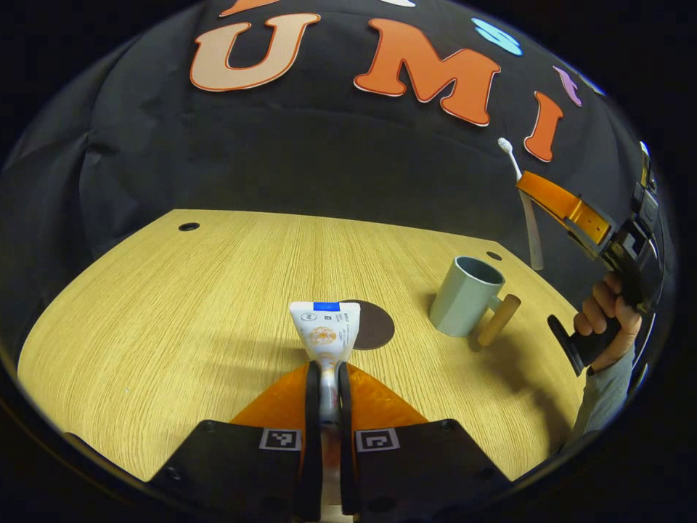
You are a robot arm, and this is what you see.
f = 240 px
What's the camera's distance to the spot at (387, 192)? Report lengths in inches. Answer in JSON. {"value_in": 25.0}
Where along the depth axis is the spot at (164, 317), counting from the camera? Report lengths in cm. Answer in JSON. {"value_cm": 21.7}
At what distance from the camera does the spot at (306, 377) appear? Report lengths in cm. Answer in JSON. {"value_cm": 11.0}
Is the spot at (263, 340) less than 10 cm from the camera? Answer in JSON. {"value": false}
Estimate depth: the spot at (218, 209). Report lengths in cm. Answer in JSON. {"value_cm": 61.5}
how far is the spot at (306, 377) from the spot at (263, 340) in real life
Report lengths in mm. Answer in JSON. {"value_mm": 144}
